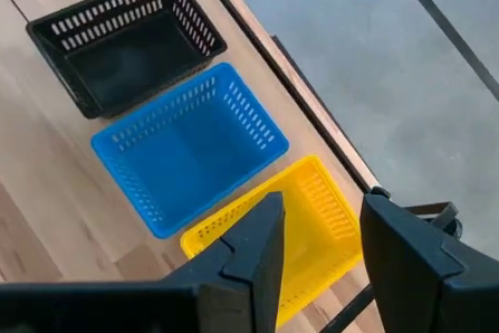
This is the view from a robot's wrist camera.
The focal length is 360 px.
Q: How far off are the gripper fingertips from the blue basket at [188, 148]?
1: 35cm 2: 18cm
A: 1
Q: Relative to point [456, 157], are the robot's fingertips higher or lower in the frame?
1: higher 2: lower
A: 2
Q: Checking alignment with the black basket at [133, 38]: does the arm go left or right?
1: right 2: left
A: 2
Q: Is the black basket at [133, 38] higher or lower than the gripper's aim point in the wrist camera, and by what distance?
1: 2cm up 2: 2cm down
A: 1
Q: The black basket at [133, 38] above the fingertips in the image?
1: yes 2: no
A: 1
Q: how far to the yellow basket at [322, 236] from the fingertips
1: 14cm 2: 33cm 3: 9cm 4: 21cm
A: 2
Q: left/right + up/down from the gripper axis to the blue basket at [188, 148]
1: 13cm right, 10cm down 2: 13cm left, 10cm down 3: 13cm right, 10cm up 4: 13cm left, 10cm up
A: 2
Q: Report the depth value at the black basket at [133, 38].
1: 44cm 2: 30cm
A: 1
